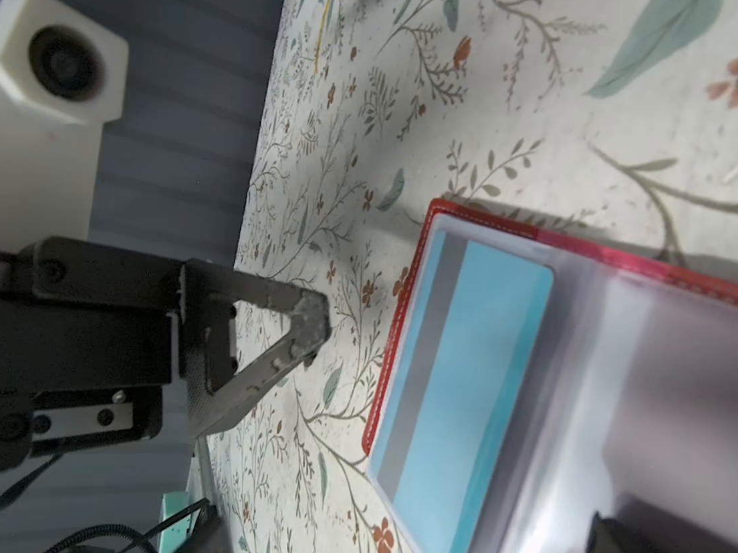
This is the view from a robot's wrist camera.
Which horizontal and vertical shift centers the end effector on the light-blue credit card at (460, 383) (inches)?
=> right by 0.6 / up by 0.2
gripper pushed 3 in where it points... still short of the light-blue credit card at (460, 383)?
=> No.
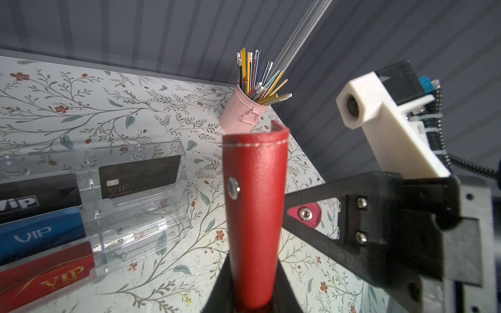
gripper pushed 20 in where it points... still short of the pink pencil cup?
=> No.
